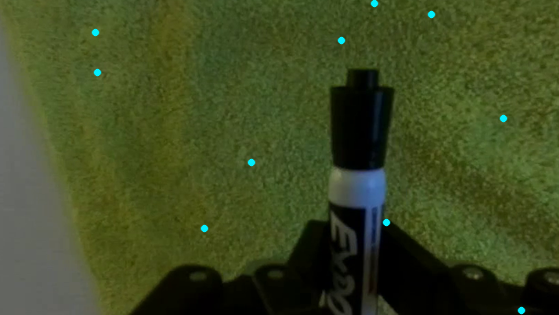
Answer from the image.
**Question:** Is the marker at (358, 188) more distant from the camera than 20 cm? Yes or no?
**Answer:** No.

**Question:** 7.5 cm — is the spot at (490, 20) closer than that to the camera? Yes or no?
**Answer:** No.

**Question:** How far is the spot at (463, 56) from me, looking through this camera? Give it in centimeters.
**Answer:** 18.0 cm.

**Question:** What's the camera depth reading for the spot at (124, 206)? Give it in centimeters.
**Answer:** 24.0 cm.

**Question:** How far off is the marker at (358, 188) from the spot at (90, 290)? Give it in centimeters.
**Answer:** 17.9 cm.

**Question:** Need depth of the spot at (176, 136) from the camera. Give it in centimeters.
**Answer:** 22.3 cm.

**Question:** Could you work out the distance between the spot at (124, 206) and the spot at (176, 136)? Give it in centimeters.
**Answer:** 4.7 cm.

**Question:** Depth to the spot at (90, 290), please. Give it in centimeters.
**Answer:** 25.9 cm.

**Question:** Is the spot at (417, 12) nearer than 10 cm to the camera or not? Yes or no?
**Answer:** No.

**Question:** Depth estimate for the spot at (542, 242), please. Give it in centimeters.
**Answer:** 18.3 cm.

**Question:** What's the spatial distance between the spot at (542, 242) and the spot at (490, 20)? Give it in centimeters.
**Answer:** 8.0 cm.

